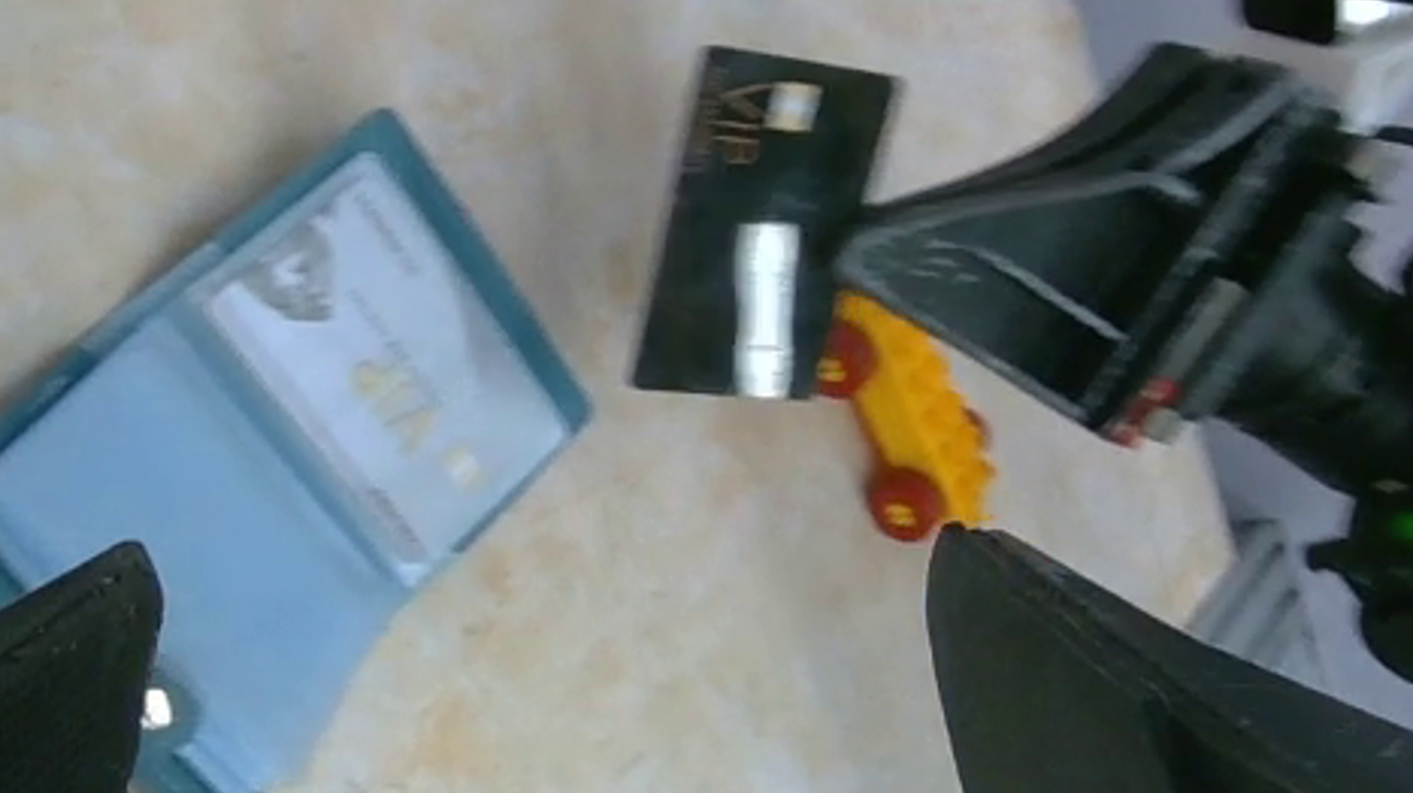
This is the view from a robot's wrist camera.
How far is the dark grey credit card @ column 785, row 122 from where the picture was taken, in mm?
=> 307 mm.
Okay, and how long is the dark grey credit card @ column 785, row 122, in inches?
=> 3.2 in.
